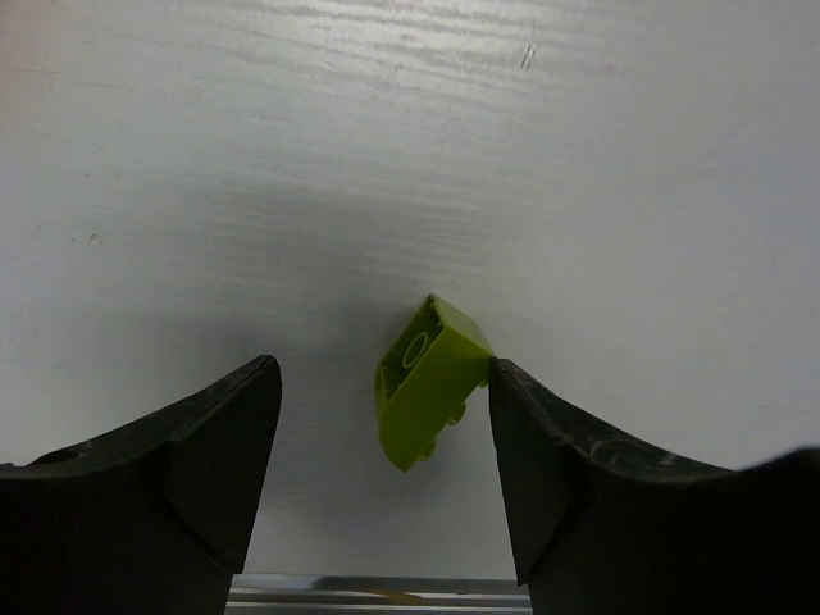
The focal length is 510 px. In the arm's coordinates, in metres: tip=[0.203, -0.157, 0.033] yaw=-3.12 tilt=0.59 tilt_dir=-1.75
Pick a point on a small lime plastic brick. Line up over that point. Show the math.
Small lime plastic brick: at (428, 374)
Spot straight below the gripper: (375, 337)
Offset right in the image ≈ 0.013 m
Offset up in the image ≈ 0.001 m
Image right, in the arm's axes = (cos(yaw), sin(yaw)) = (cos(-3.12), sin(-3.12)) = (-1.000, -0.022)
Image up, in the arm's axes = (-sin(yaw), cos(yaw)) = (0.022, -1.000)
Move = offset right × image right + offset up × image up = 0.013 × (-1.000, -0.022) + 0.001 × (0.022, -1.000) = (-0.013, -0.001) m
Target = tip + move = (0.203, -0.157) + (-0.013, -0.001) = (0.190, -0.158) m
Length of the move = √((-0.013)² + (-0.001)²) = 0.013 m
Lined up before moving (within 0.02 m)? 0.013 < 0.02, so yes
